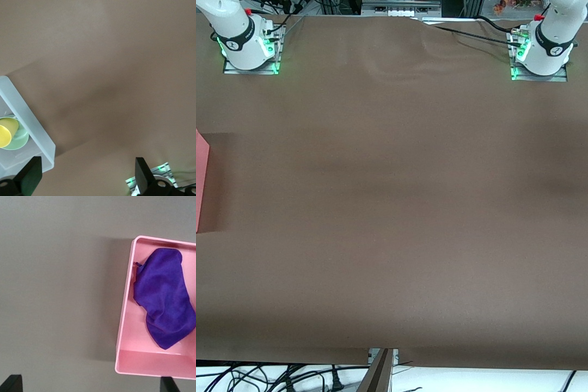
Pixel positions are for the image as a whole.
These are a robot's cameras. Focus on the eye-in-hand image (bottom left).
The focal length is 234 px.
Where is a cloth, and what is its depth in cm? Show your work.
Pixel: (165, 299)
Edges: (152, 253), (174, 343)
Span in the image = sqrt((174 - 152)^2 + (343 - 253)^2) = 93 px
Real span ≈ 24.9 cm
Distance = focal length * real span / span in the image = 234 * 24.9 / 93 = 62.7 cm
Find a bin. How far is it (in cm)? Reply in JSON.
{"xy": [123, 313], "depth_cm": 53.5}
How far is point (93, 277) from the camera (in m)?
0.589
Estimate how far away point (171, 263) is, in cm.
56.2
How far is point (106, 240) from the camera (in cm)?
56.4
